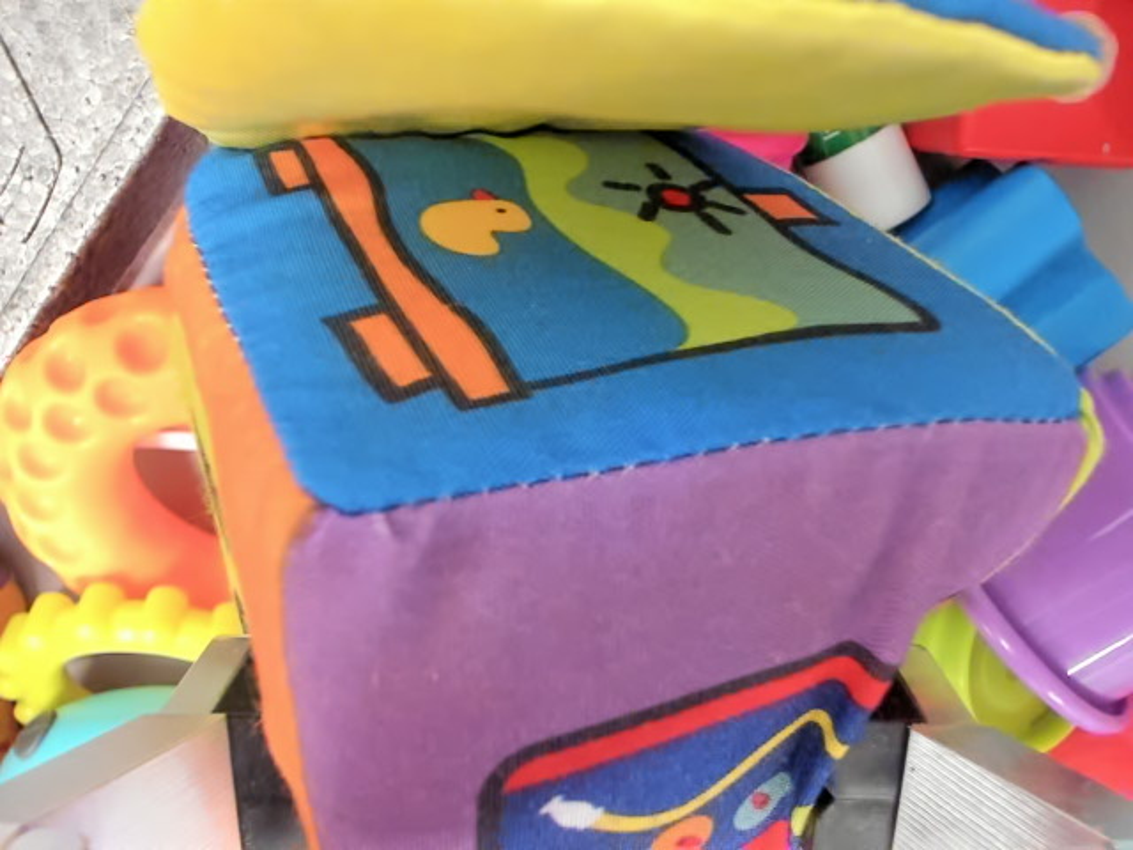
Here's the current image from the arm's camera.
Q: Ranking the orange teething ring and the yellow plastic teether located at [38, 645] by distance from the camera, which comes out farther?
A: the yellow plastic teether
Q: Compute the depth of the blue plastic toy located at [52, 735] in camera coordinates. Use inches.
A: ~6.7 inches
